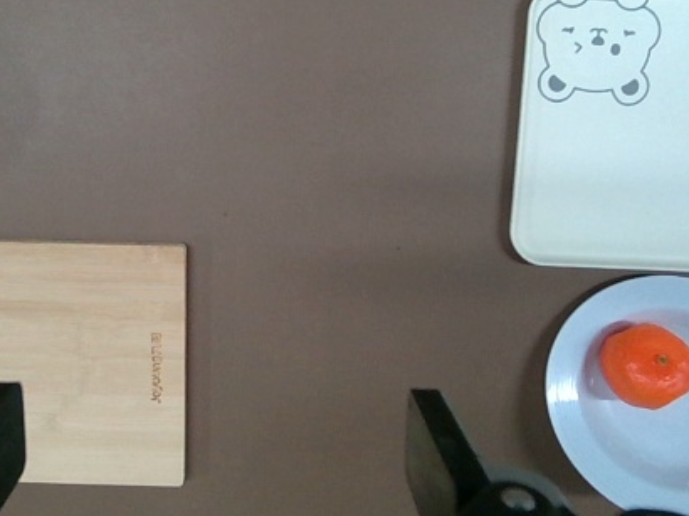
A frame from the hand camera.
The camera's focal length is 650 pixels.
The orange at (646,363) has a width of 0.079 m.
The distance from the camera to the orange at (646,363) is 0.594 m.
